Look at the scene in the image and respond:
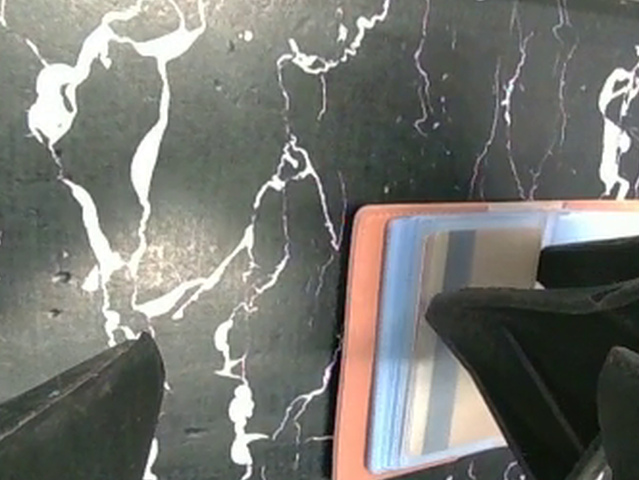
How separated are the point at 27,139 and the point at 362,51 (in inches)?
4.09

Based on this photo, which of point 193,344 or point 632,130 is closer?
point 193,344

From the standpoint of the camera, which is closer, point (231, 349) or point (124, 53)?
point (124, 53)

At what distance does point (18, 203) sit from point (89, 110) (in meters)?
0.03

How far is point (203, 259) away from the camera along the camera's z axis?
23.3 cm

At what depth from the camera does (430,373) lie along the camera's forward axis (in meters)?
0.27

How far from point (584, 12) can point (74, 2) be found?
0.615ft

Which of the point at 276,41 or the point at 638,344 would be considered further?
the point at 276,41

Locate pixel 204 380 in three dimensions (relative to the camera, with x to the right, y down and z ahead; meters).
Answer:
(-0.036, 0.045, 0.242)

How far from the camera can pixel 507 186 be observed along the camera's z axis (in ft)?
0.94

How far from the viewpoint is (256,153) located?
0.23 m

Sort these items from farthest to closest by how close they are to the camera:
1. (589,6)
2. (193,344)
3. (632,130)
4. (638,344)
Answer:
(632,130) → (589,6) → (193,344) → (638,344)

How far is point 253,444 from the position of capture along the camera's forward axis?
256 mm

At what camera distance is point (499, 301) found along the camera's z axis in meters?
0.23

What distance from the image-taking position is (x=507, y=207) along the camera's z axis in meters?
0.28

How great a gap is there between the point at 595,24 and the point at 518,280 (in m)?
0.10

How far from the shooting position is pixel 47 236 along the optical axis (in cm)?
21.0

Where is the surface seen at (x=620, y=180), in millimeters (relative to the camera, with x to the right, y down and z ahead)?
(130, -26, 315)

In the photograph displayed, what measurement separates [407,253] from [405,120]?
4.5cm

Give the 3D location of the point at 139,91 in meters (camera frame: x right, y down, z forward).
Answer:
(-0.049, -0.041, 0.213)

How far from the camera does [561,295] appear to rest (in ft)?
0.70

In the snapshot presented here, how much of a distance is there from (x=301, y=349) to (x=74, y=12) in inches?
4.91

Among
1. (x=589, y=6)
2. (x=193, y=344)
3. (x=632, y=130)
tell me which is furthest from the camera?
(x=632, y=130)
